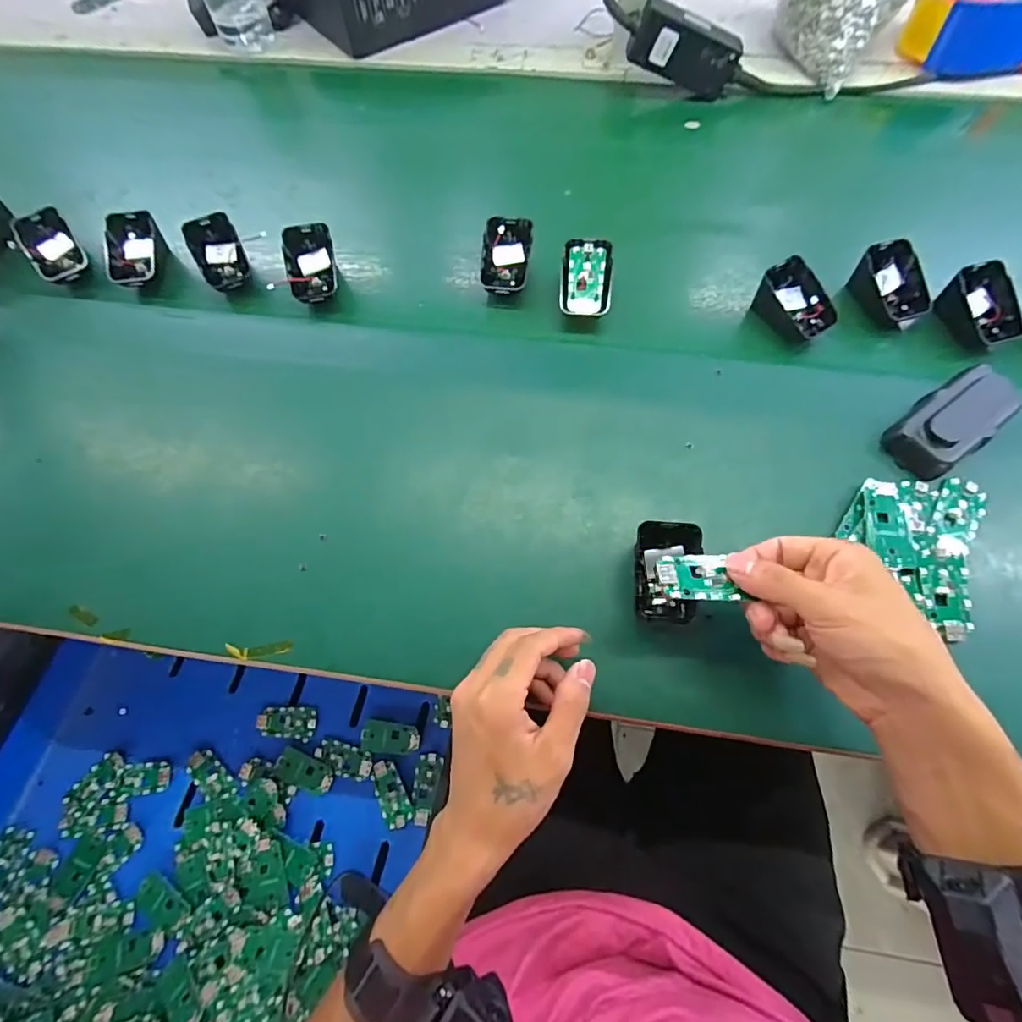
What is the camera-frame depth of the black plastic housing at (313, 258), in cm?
47.7
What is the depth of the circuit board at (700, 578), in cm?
31.3
